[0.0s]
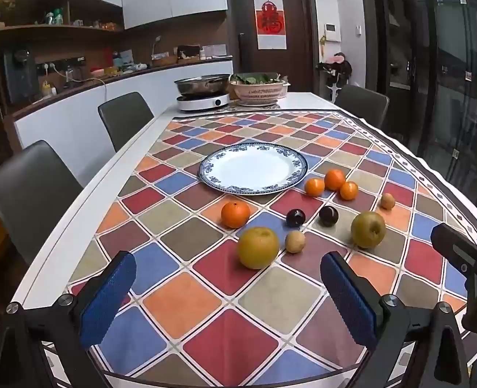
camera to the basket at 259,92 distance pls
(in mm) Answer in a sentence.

The picture puts the basket at 259,92 at a depth of 864 mm.

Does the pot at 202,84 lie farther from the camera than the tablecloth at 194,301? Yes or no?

Yes.

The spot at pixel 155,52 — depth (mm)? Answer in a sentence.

The z-distance from the camera to the spot at pixel 155,52 is 1896 mm.

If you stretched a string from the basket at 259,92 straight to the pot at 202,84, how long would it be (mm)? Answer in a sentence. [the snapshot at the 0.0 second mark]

The estimated distance from the pot at 202,84 to the basket at 259,92 is 242 mm.

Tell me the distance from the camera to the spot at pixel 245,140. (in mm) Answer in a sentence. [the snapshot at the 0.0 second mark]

The z-distance from the camera to the spot at pixel 245,140 is 595 mm.

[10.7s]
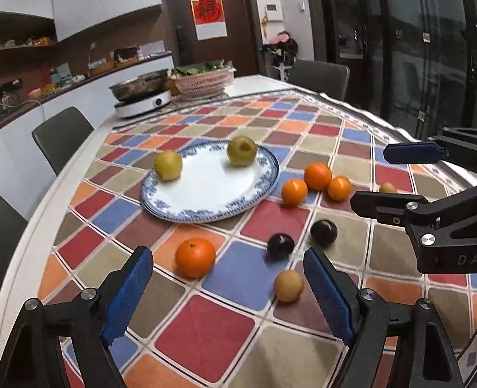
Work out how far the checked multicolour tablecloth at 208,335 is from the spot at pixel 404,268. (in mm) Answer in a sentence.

Measured point to point, the checked multicolour tablecloth at 208,335 and the spot at pixel 404,268 are 203 mm apart.

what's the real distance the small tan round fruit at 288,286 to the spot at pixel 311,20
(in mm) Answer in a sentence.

The distance of the small tan round fruit at 288,286 from the spot at pixel 311,20 is about 2125 mm.

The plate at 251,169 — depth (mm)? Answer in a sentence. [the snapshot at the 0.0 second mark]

Along the camera's viewing axis, the plate at 251,169 is 446 mm out.

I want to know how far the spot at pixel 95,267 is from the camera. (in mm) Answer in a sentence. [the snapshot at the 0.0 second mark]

The spot at pixel 95,267 has a depth from the camera of 254 mm.

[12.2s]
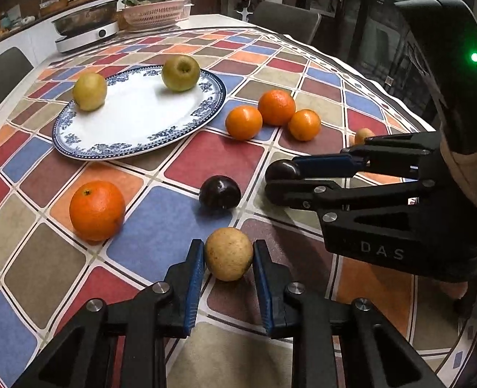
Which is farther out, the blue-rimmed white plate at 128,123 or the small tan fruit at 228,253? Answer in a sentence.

Out of the blue-rimmed white plate at 128,123 and the small tan fruit at 228,253, the one further from the camera is the blue-rimmed white plate.

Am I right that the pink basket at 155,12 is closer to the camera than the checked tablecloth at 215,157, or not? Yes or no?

No.

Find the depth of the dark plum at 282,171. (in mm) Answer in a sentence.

In this image, the depth of the dark plum at 282,171 is roughly 154 mm.

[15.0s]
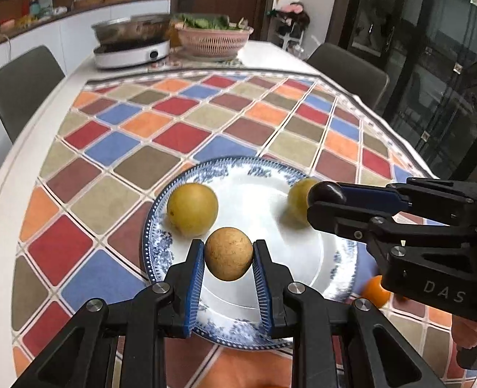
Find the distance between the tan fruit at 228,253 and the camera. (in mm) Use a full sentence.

The camera's distance to the tan fruit at 228,253 comes out to 102 mm.

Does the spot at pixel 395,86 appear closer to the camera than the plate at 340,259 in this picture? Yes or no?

No.

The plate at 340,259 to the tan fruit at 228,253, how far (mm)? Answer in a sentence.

A straight line from the plate at 340,259 to the tan fruit at 228,253 would be 154 mm long.

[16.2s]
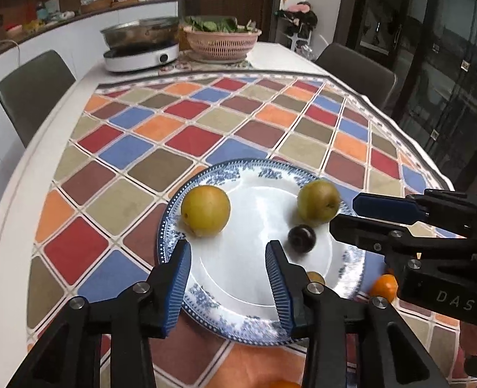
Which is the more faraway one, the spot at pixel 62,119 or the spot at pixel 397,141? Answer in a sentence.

As for the spot at pixel 62,119 and the spot at pixel 397,141, the farther away is the spot at pixel 397,141.

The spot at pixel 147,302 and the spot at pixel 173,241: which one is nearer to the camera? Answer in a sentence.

From the camera's viewpoint, the closer of the spot at pixel 147,302 and the spot at pixel 173,241 is the spot at pixel 147,302.

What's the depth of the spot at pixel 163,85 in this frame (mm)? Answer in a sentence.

The estimated depth of the spot at pixel 163,85 from the camera is 464 mm.

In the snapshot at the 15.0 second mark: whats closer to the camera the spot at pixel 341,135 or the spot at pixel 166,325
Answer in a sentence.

Of the spot at pixel 341,135 and the spot at pixel 166,325, nearest the camera position is the spot at pixel 166,325.

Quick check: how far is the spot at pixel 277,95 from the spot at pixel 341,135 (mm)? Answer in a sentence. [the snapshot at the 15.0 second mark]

The distance separating the spot at pixel 277,95 and the spot at pixel 341,135 is roughly 171 mm.

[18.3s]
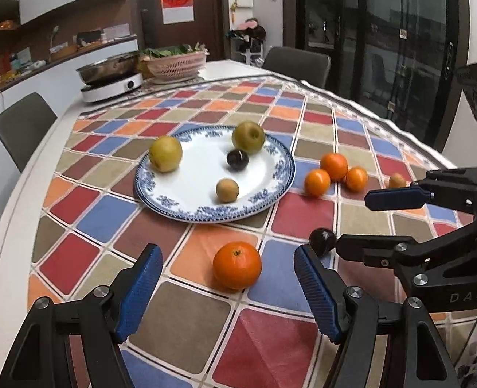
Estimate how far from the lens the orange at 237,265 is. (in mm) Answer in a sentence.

The camera is separated from the orange at 237,265 by 165 mm.

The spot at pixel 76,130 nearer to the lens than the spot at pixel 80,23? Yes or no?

Yes.

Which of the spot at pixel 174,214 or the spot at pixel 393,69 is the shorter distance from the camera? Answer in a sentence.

For the spot at pixel 174,214 versus the spot at pixel 393,69, closer to the camera is the spot at pixel 174,214.

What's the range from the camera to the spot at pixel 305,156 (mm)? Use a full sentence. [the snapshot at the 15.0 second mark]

The camera's distance to the spot at pixel 305,156 comes out to 324 mm.

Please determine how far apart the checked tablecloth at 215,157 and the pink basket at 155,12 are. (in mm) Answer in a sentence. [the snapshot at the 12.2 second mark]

The segment joining the checked tablecloth at 215,157 and the pink basket at 155,12 has a length of 667 mm.

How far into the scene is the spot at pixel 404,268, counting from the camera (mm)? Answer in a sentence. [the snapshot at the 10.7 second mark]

The estimated depth of the spot at pixel 404,268 from the camera is 178 mm.

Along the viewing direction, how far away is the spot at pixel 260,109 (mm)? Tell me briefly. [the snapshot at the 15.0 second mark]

The depth of the spot at pixel 260,109 is 401 mm.

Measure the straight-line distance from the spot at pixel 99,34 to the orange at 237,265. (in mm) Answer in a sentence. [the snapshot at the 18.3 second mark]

From the spot at pixel 99,34 to the orange at 237,265 it is 2197 mm.

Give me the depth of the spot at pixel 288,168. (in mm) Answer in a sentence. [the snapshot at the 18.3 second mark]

The z-distance from the camera to the spot at pixel 288,168 is 285 mm.

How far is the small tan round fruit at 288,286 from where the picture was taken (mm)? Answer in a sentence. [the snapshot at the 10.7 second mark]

Relative to the camera, the small tan round fruit at 288,286 sits at a depth of 171 mm.

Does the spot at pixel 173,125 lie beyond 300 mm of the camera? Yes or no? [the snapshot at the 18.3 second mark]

Yes.

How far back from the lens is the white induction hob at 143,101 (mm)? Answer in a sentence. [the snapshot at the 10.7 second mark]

The white induction hob at 143,101 is at a depth of 722 mm.

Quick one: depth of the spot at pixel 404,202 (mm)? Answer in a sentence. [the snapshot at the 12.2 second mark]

The spot at pixel 404,202 appears at a camera distance of 85 mm.

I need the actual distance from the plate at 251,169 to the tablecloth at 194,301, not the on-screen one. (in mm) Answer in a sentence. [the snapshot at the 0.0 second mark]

Measured point to point, the plate at 251,169 and the tablecloth at 194,301 are 289 mm apart.

